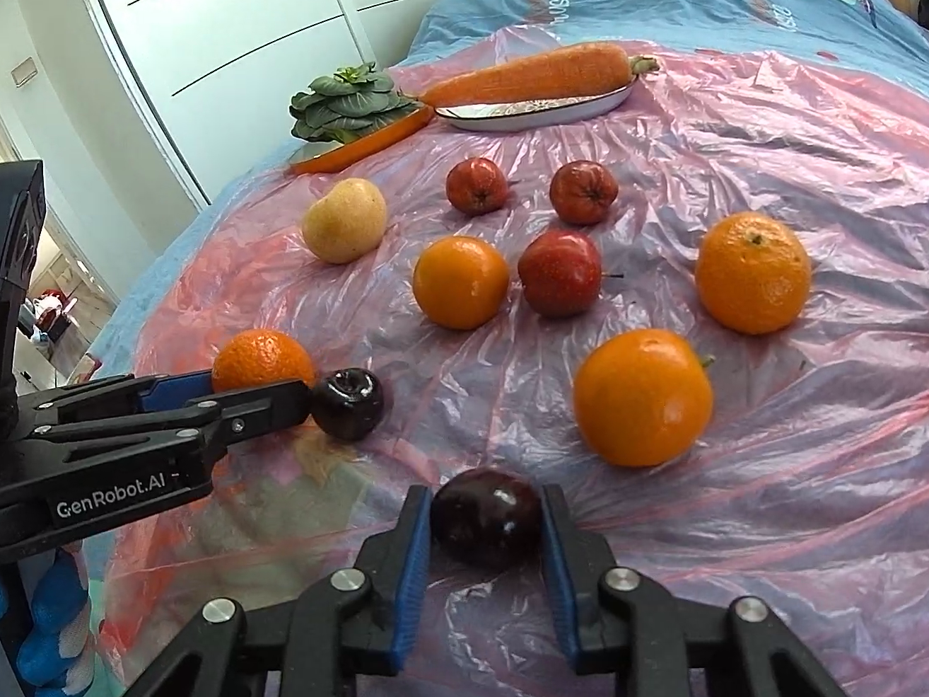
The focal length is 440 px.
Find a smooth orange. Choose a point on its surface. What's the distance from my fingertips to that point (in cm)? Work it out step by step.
Where the fingertips would meet: pixel (486, 504), depth ≈ 12.9 cm
Smooth orange: pixel (462, 278), depth ≈ 16.2 cm
Forward = object depth - fingertip depth = 16.2 - 12.9 = 3.3 cm
Right of the fingertips ≈ -0.9 cm
Down from the fingertips ≈ -7.7 cm
Total distance = √(forward² + right² + down²) = √(3.3² + (-0.9)² + (-7.7)²) = 8.4 cm
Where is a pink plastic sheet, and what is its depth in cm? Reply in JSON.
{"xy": [839, 489], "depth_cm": 8.7}
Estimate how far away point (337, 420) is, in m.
0.148
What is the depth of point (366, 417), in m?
0.149
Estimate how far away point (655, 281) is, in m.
0.153
